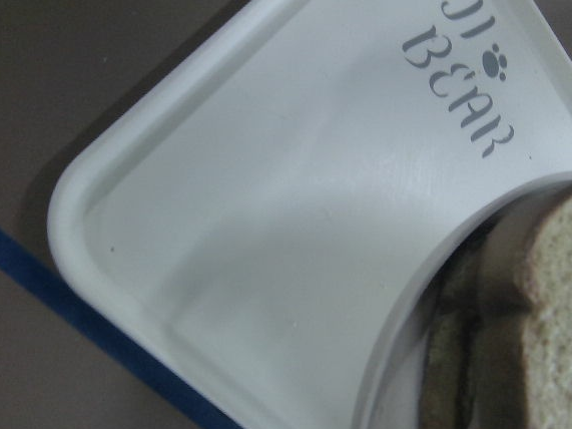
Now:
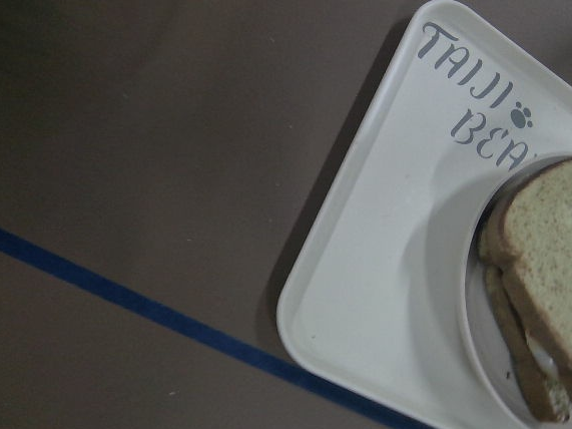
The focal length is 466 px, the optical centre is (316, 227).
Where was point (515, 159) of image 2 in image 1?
[473, 112]
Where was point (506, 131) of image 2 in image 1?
[472, 73]
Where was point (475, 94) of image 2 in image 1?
[446, 12]
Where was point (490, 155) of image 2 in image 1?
[444, 95]
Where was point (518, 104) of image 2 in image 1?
[495, 47]
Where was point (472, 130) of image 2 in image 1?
[430, 54]
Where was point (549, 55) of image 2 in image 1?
[546, 8]
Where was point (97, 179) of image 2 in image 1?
out of view
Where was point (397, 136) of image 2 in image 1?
[328, 18]
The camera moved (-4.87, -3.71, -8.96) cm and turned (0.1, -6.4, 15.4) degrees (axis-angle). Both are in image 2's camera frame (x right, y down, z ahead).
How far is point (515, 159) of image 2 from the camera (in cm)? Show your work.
Same point in image 1: (473, 112)
Lens distortion: small
Corrected for the turn = (473, 112) rotated by (-0.1, 6.4, -15.4) degrees = (494, 62)
Parallax in y = 62 - 159 = -97 px
Pixels from centre = 62 - 227 = -165 px
Depth = (focal length * move down - pixels from centre * move ahead) / parallax = (466 * (-3.71) - (-165) * (-8.96)) / (-97) = (-1728.86 - 1478.4) / (-97) = -3207.26 / (-97) = 33.1 cm
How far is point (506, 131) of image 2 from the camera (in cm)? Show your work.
Same point in image 1: (472, 73)
Lens distortion: small
Corrected for the turn = (472, 73) rotated by (-0.1, 6.4, -15.4) degrees = (482, 23)
Parallax in y = 23 - 131 = -108 px
Pixels from centre = 23 - 227 = -204 px
Depth = (focal length * move down - pixels from centre * move ahead) / parallax = (466 * (-3.71) - (-204) * (-8.96)) / (-108) = (-1728.86 - 1827.84) / (-108) = -3556.7 / (-108) = 32.9 cm
